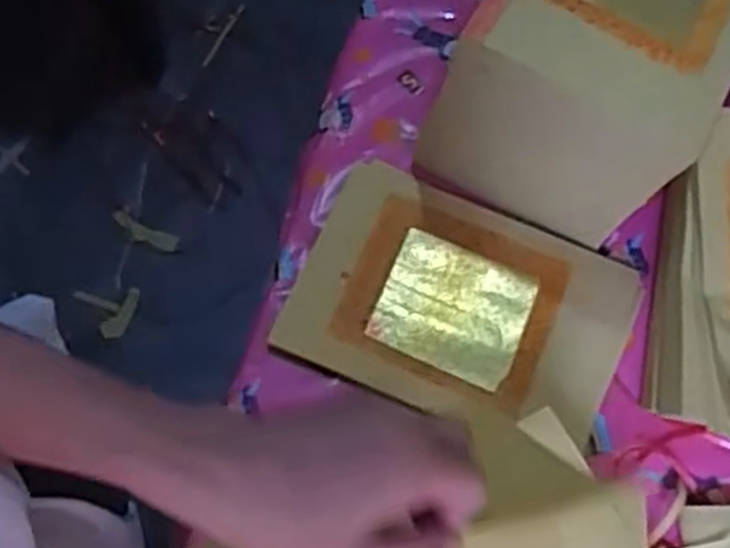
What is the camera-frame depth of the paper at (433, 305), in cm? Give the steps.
Edges: (309, 250), (613, 373)
Actual size across the line of sight ≈ 24.0 cm
Size in pixels = sqrt((613 - 309)^2 + (373 - 250)^2) = 328 px
Focal length ≈ 890 px
Depth = focal length * actual size / size in pixels = 890 * 24.0 / 328 = 65.1 cm
